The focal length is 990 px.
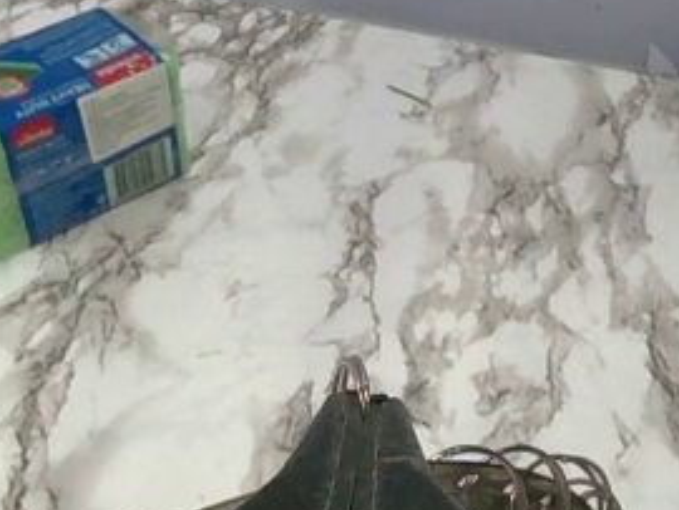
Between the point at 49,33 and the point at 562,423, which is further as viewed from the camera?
the point at 49,33

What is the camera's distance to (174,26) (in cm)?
64.9

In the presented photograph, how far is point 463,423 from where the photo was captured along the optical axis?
0.443m

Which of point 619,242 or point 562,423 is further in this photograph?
point 619,242

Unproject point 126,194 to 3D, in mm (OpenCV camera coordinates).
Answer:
(-111, -31, 528)

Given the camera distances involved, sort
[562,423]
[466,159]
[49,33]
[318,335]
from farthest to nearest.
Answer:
[466,159], [49,33], [318,335], [562,423]

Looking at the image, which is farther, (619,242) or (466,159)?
(466,159)

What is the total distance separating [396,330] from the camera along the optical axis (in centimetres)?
48.0

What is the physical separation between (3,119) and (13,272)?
78 mm

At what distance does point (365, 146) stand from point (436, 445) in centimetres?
20.5

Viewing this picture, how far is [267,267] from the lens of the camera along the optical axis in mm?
505

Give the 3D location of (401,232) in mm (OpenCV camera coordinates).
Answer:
(33, -12, 527)

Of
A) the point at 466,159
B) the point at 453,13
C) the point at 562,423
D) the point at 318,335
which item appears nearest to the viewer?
the point at 562,423

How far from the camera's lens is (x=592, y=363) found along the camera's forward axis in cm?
47.1

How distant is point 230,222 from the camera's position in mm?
527

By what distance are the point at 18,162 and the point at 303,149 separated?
6.41 inches

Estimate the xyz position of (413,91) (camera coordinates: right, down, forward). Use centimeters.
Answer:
(4.7, -10.1, 61.3)

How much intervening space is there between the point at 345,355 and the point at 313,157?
144 millimetres

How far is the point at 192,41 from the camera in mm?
638

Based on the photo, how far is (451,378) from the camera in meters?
0.460

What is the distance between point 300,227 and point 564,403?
6.60 inches

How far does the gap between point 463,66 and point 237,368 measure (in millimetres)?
277

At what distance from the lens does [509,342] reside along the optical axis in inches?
18.77
